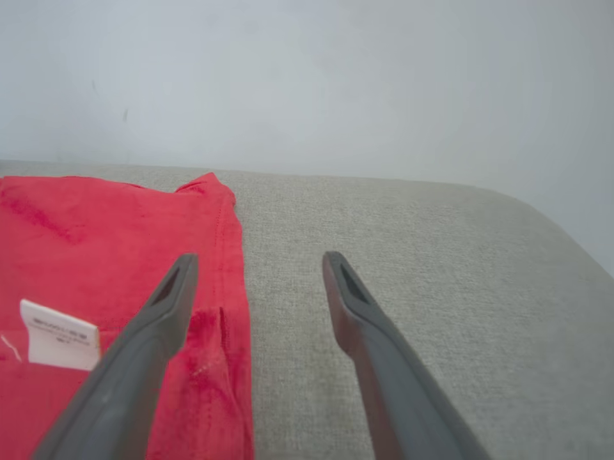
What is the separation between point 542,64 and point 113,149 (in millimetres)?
537

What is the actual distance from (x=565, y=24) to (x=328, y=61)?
251 mm

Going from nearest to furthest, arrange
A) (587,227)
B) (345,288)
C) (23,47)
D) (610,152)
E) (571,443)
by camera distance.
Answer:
(345,288) < (571,443) < (23,47) < (610,152) < (587,227)

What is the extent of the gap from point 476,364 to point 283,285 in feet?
0.35

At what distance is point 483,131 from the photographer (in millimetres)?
427

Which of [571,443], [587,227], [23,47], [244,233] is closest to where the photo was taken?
[571,443]

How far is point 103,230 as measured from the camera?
0.20 metres

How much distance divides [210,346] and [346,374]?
65 mm

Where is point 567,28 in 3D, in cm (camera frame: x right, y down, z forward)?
(27.7, -21.4, 36.4)

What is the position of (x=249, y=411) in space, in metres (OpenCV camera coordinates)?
(-0.024, 0.075, 0.122)

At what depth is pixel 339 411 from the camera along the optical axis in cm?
12.9

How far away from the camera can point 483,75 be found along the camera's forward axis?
1.278 ft

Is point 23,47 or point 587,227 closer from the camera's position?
point 23,47

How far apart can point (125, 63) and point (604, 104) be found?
57.3 centimetres

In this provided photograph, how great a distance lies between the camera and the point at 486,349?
0.549ft

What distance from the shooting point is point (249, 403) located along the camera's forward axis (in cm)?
12.5

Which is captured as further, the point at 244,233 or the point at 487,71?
the point at 487,71

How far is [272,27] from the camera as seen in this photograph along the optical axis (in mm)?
350

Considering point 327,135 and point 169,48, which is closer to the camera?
point 169,48

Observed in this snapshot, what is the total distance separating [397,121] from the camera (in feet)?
1.36

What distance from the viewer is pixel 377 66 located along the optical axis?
379mm

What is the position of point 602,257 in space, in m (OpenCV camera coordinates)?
(0.500, 0.047, 0.568)

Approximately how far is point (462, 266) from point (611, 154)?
1.286 ft
